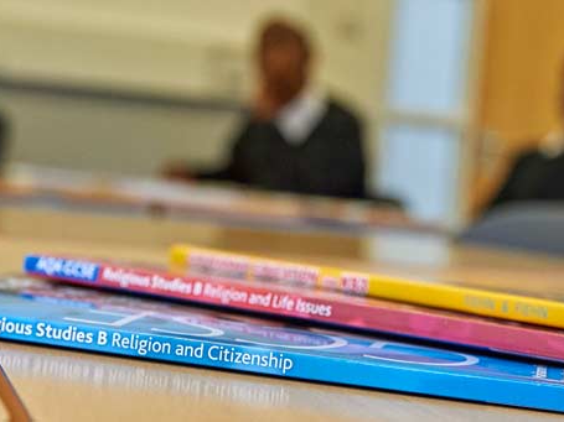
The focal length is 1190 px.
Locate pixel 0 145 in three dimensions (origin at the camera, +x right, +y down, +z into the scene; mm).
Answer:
(-1248, -291, 5262)

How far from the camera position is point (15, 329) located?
0.48 m

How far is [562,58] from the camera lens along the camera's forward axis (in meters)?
6.00

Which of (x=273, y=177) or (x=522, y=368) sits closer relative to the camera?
(x=522, y=368)

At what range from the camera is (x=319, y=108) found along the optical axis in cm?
501

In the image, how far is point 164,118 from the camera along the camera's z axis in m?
5.78

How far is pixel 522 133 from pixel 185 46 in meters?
1.70

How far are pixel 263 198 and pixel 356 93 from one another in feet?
9.74

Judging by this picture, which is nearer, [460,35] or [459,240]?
[459,240]

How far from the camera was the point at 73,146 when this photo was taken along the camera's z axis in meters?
5.67

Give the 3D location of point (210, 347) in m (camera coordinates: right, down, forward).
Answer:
(-0.03, 0.05, 0.48)

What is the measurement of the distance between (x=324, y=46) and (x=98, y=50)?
1.19 meters

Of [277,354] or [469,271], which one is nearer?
[277,354]

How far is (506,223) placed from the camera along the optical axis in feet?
7.97

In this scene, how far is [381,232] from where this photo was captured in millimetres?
2593

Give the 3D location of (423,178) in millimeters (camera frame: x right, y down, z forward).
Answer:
(721, -165, 6115)

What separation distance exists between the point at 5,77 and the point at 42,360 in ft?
17.0

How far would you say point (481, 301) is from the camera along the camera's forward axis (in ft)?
1.82

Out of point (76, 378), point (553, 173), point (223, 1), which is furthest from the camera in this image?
point (223, 1)

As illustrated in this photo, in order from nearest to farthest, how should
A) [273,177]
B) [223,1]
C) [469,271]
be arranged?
1. [469,271]
2. [273,177]
3. [223,1]

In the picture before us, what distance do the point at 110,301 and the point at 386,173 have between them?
558 cm

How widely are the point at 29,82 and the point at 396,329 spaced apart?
16.9 ft

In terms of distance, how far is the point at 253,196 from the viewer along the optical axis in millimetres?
3204
